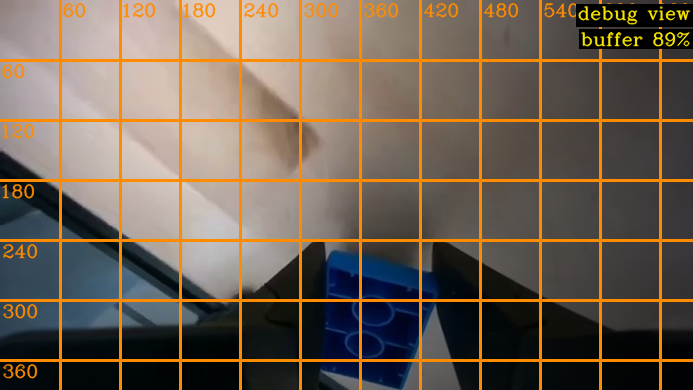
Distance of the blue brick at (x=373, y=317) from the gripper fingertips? about 18 millimeters
